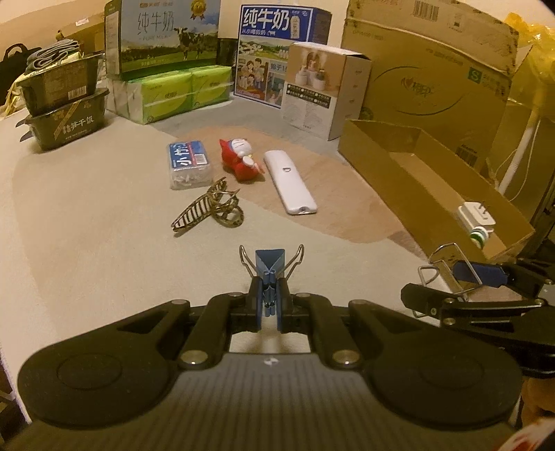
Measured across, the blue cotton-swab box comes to 2 in.
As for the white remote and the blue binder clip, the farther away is the white remote.
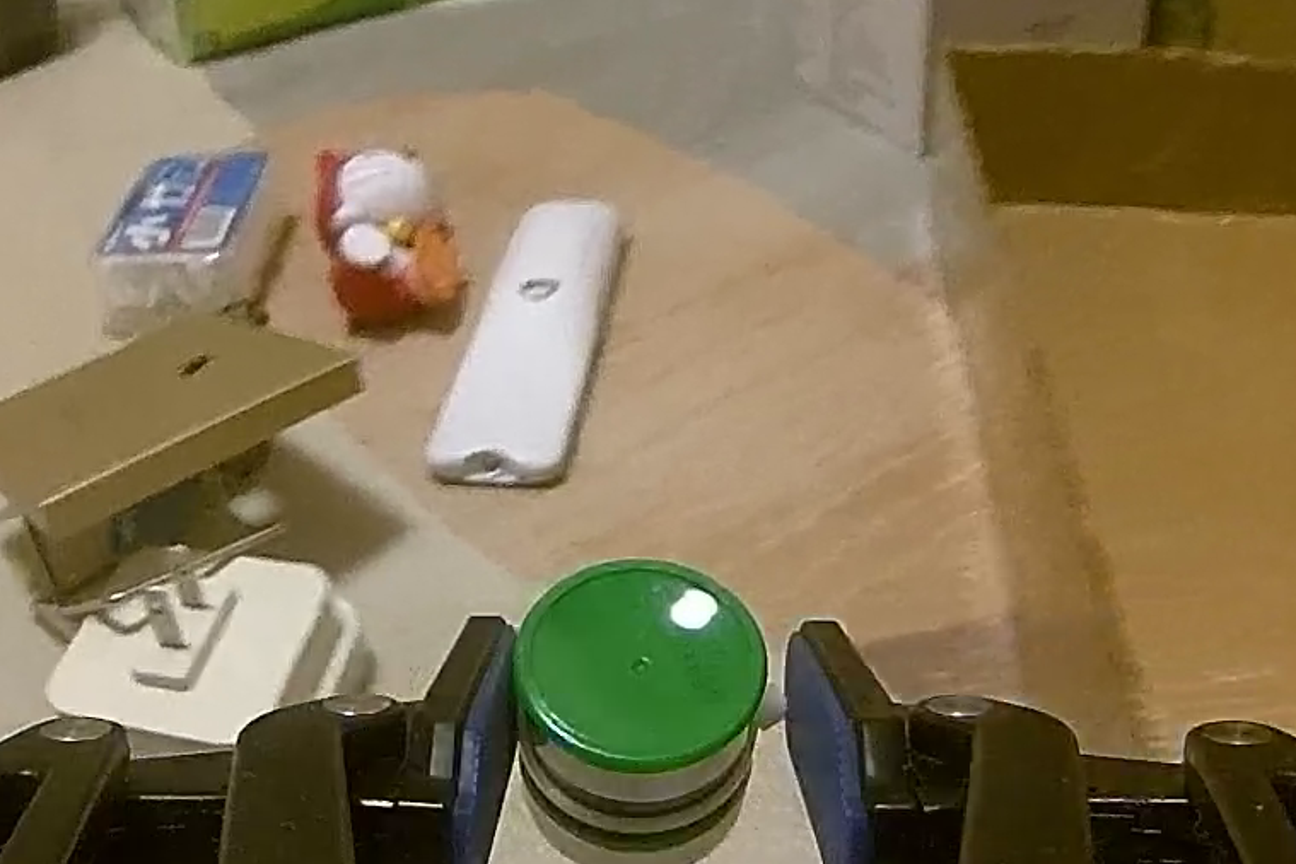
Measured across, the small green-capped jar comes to 1 in.
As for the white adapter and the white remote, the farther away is the white remote.
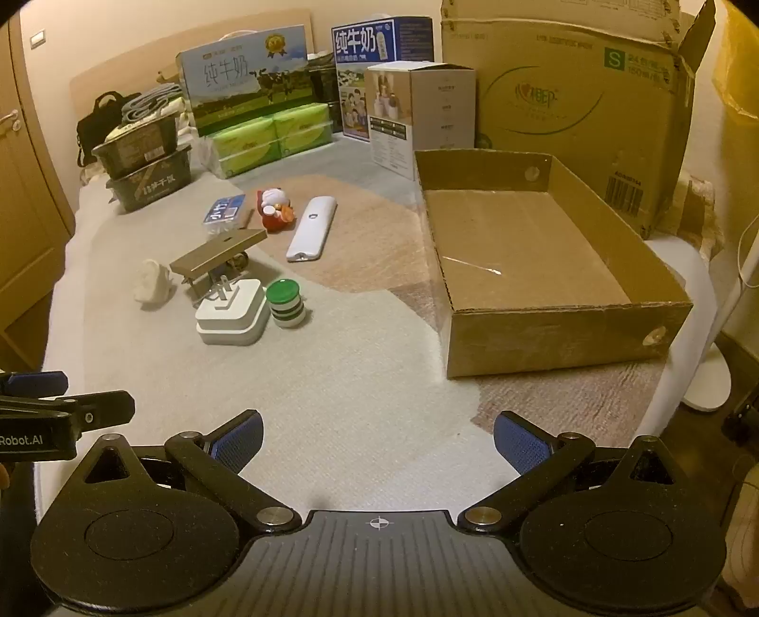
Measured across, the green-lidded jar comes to 1 in.
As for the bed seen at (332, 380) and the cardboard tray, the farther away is the bed.
